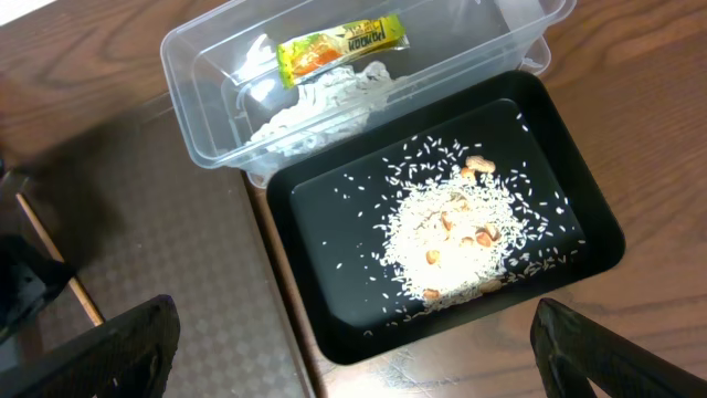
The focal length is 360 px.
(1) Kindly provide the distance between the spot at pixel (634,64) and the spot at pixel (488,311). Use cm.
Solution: It's about 27.6 centimetres.
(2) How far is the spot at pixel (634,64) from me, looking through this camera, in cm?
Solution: Roughly 34.3 centimetres from the viewpoint.
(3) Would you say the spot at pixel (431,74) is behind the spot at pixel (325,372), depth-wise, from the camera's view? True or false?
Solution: False.
